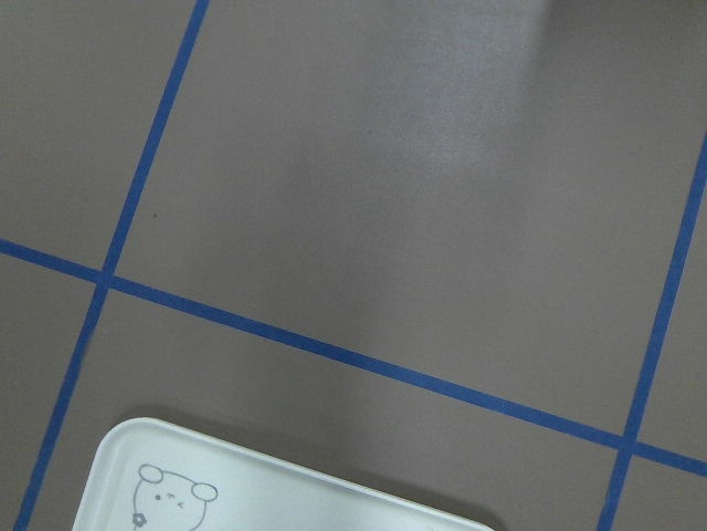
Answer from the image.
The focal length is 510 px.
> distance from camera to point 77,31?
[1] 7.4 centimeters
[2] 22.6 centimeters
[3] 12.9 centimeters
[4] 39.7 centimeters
[4] 39.7 centimeters
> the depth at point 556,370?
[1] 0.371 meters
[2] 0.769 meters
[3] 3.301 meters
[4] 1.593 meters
[1] 0.371 meters
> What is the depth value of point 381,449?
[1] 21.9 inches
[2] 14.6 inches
[2] 14.6 inches
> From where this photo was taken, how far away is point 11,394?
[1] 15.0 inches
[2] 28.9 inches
[1] 15.0 inches
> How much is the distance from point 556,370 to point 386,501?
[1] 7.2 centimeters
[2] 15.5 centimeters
[2] 15.5 centimeters
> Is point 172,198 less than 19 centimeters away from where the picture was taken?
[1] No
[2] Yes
[1] No
